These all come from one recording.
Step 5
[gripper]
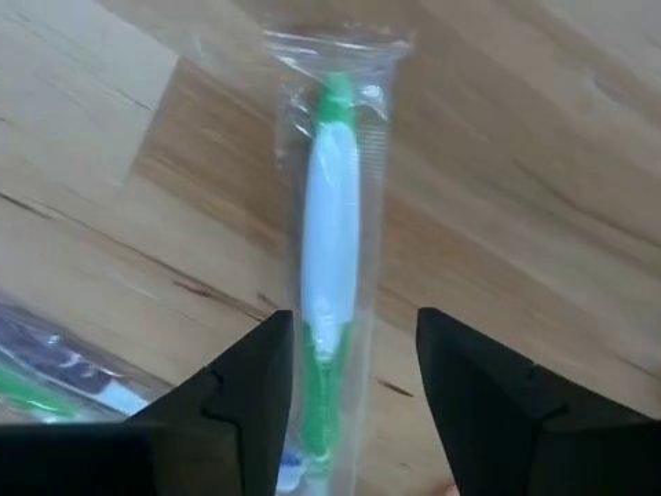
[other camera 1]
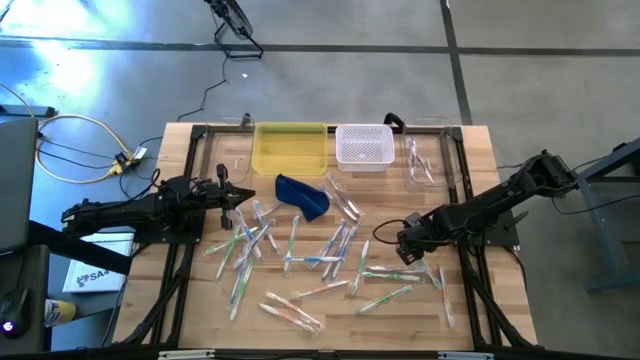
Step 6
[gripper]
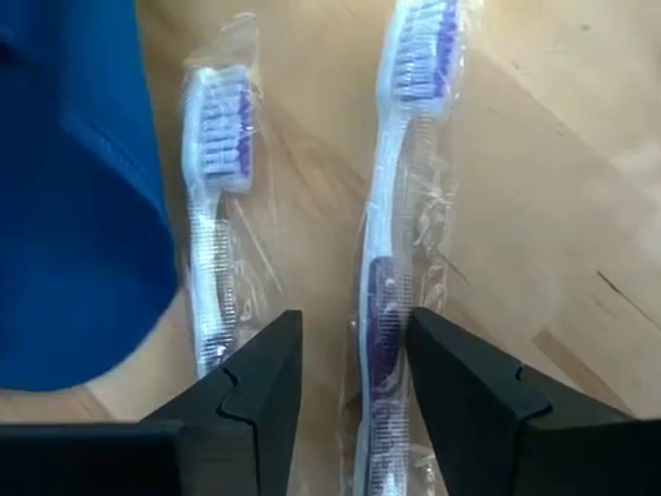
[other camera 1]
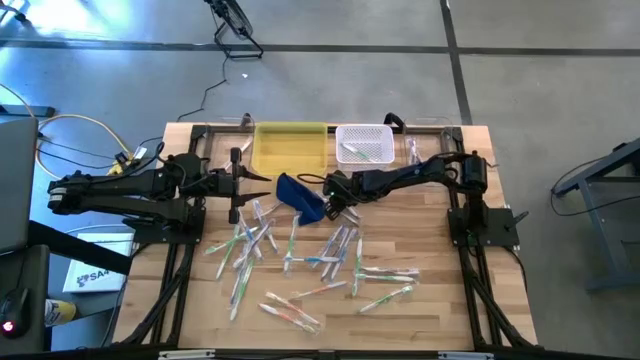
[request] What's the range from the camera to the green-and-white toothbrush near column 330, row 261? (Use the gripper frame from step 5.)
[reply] 11.1 cm.
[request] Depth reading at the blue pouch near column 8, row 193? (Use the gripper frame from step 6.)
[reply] 11.0 cm.
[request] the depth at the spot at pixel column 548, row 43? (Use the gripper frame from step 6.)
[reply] 11.3 cm.
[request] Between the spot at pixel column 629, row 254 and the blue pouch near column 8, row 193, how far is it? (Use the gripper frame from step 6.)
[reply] 15.5 cm.
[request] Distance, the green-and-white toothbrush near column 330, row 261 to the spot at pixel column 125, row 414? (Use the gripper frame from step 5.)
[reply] 8.5 cm.
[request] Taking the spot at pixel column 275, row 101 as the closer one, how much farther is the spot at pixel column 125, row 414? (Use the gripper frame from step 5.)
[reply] 3.4 cm.
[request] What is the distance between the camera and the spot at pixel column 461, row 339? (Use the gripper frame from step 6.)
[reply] 8.6 cm.
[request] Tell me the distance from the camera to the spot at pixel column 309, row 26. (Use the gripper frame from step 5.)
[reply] 9.7 cm.
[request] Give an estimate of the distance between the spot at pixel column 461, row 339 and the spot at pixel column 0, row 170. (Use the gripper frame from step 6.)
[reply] 11.7 cm.
